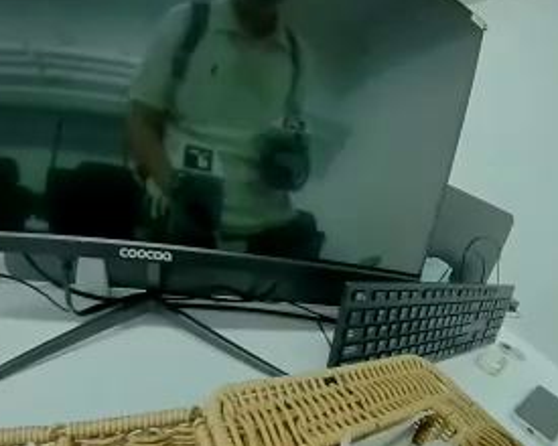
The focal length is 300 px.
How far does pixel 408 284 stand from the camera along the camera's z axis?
31.1 centimetres

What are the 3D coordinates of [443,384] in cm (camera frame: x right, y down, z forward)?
(12.0, 11.5, 18.1)

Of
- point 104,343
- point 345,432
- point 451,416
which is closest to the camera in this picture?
point 345,432

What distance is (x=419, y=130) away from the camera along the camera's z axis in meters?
0.325

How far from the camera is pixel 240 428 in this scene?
12.0 centimetres

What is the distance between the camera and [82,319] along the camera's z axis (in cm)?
32.1

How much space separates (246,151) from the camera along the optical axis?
28.0 cm

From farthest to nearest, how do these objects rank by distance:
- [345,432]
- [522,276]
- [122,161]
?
[522,276]
[122,161]
[345,432]

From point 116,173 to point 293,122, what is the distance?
0.157 m

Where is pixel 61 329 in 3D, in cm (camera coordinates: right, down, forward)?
(-24.6, 10.3, 29.9)

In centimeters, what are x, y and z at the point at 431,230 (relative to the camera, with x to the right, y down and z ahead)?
(18.6, 0.2, 35.3)

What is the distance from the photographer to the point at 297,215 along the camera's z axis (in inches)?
11.90

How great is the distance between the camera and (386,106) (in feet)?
1.016

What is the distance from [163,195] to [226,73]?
11.5cm

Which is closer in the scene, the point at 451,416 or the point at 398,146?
the point at 451,416

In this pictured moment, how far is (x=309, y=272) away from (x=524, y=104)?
884 mm

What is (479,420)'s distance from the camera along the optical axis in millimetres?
146

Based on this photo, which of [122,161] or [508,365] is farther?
[508,365]

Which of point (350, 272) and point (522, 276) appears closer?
point (350, 272)

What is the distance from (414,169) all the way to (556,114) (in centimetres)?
68.8

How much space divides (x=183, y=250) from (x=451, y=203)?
40.7 cm

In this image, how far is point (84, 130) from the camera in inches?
9.48

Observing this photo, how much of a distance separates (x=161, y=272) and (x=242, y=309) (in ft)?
0.436
